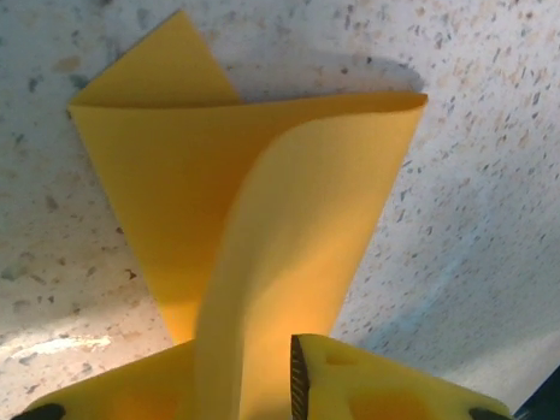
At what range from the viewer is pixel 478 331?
0.273 m

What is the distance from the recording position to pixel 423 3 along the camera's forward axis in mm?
93

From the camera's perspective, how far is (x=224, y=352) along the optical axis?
8.0cm

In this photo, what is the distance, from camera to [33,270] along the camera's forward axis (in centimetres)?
7.8

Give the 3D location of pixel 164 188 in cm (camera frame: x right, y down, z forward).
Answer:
(-2.0, -0.4, 8.1)

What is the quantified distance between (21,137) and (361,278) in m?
0.111

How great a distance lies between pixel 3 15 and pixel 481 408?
8.0 cm

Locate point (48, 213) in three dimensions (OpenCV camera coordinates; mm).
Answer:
(-37, 1, 74)

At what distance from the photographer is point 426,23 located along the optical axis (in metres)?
0.097

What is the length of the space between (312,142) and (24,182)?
50 mm

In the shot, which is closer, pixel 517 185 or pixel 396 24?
pixel 396 24

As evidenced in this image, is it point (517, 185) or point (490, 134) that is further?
point (517, 185)

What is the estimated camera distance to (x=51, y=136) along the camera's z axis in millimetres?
67

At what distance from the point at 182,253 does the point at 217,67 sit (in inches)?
1.47

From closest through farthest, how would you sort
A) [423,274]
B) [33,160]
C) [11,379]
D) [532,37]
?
[33,160] < [11,379] < [532,37] < [423,274]

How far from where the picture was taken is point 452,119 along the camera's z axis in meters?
0.125

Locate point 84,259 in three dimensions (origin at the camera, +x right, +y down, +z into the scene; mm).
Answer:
(-35, 9, 83)

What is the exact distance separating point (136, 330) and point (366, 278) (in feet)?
0.251

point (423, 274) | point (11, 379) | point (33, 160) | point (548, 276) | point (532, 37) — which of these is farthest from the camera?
point (548, 276)

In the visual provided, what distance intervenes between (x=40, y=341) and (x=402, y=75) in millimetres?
92

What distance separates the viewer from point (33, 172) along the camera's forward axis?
0.068 m

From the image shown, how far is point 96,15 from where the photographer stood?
6.0cm
